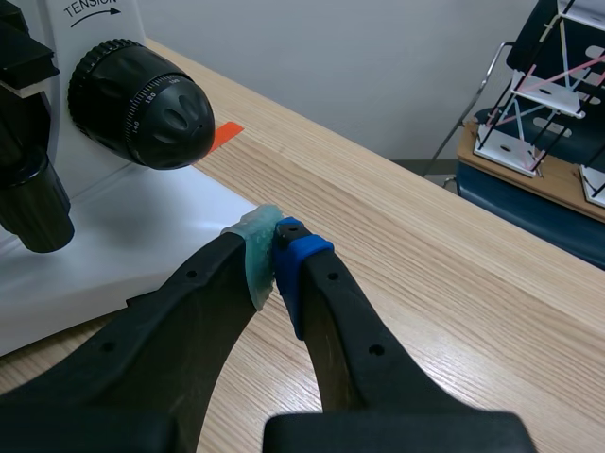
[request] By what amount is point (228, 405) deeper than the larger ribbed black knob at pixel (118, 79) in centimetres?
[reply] 5.3 cm
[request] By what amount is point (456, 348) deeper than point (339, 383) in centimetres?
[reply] 19.7 cm
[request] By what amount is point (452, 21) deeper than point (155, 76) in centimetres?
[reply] 83.6 cm
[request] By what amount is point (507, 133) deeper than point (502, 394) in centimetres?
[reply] 73.2 cm
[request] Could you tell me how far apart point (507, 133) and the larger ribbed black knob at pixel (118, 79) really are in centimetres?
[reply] 103.9 cm
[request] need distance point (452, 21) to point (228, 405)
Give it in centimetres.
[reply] 112.1 cm
